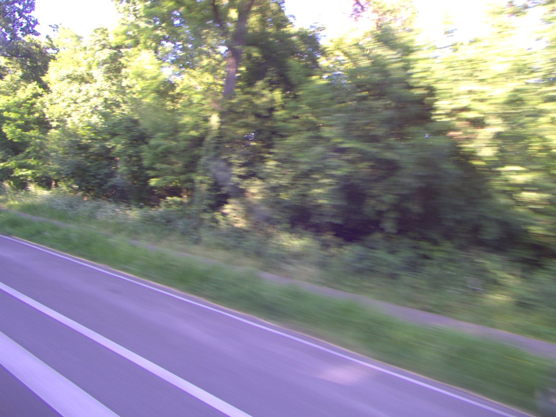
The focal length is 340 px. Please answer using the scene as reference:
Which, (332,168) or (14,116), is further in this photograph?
(14,116)

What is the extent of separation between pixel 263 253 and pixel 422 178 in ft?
15.7

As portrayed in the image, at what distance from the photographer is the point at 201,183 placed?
14.0m

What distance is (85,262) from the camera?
7877 mm

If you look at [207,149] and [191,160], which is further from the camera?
[191,160]

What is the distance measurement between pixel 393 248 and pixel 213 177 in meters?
7.65

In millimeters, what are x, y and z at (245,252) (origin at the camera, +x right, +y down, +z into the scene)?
(-983, 1312, 10749)

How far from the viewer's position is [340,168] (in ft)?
28.0

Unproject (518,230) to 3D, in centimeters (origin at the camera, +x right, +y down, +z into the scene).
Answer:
(618, 54, 839)

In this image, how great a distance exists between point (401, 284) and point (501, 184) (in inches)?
130

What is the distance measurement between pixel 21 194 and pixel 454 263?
86.7ft

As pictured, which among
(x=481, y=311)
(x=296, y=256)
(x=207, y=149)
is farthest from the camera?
(x=207, y=149)

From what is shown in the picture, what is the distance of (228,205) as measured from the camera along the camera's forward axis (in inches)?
567

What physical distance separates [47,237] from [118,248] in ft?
9.90

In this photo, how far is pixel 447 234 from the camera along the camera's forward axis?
9.20 m

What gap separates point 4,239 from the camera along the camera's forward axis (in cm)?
945

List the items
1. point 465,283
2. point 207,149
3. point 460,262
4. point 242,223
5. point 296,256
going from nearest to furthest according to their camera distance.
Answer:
point 465,283
point 460,262
point 296,256
point 242,223
point 207,149

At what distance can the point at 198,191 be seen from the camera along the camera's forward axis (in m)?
14.0

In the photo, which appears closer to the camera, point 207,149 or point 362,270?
point 362,270

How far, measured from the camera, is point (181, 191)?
17.4 metres

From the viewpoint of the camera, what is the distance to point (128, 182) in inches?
674

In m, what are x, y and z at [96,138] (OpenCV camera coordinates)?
(-8.80, -3.25, 17.45)

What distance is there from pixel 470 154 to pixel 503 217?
91.4 inches
